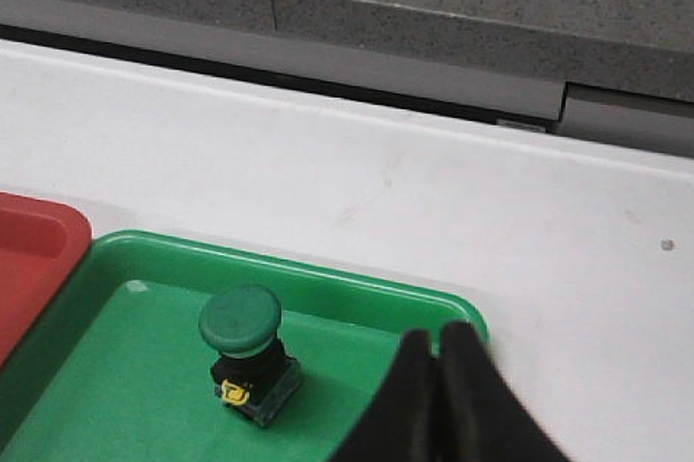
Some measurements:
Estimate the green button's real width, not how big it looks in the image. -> around 4 centimetres
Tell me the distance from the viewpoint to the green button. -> around 34 centimetres
